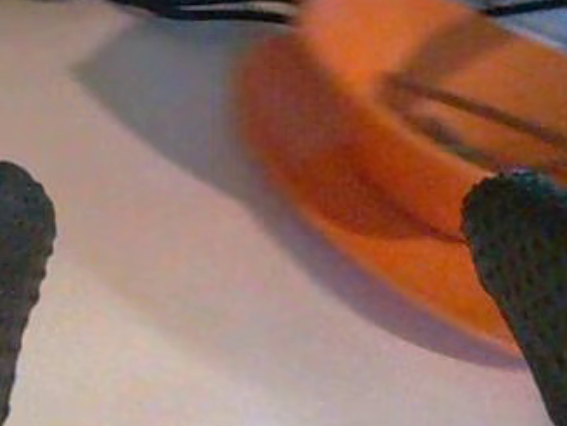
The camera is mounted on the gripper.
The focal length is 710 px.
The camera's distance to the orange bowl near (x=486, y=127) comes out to 349 mm.
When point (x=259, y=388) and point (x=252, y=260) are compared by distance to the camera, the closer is point (x=259, y=388).
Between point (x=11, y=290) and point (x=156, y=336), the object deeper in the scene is point (x=156, y=336).
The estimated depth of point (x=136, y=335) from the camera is 217 mm.
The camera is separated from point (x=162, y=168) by 284 mm.
